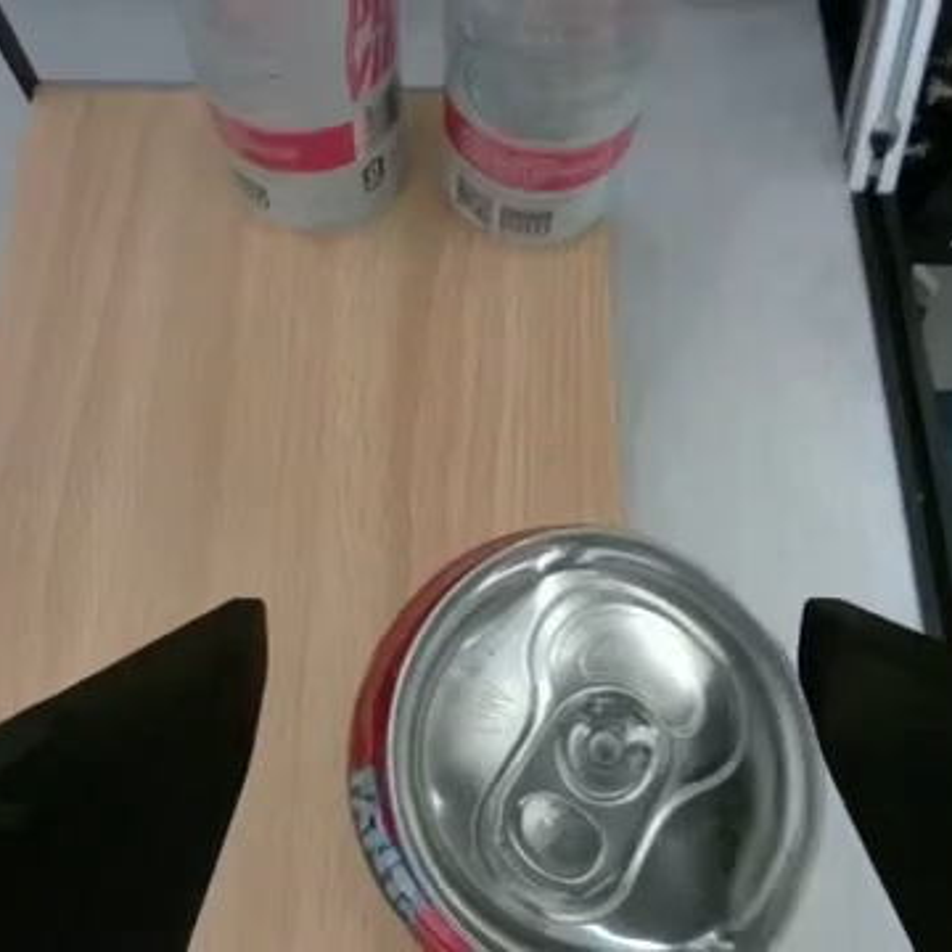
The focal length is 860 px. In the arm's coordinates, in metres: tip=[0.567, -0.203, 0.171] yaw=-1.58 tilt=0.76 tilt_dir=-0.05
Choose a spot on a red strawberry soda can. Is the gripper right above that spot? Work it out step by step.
Red strawberry soda can: at (585, 741)
Spot straight below the gripper: (523, 639)
Error right in the image ≈ 0.007 m
Error up in the image ≈ -0.013 m
Image right, in the arm's axes = (cos(yaw), sin(yaw)) = (cos(-1.58), sin(-1.58)) = (-0.009, -1.000)
Image up, in the arm's axes = (-sin(yaw), cos(yaw)) = (1.000, -0.009)
Move = error right × image right + error up × image up = 0.007 × (-0.009, -1.000) + (-0.013) × (1.000, -0.009) = (-0.013, -0.007) m
Goal = tip + move = (0.567, -0.203) + (-0.013, -0.007) = (0.554, -0.210) m
Distance to move = √((-0.013)² + (-0.007)²) = 0.015 m
Lined up (within 0.02 m)? 0.015 < 0.02, so yes
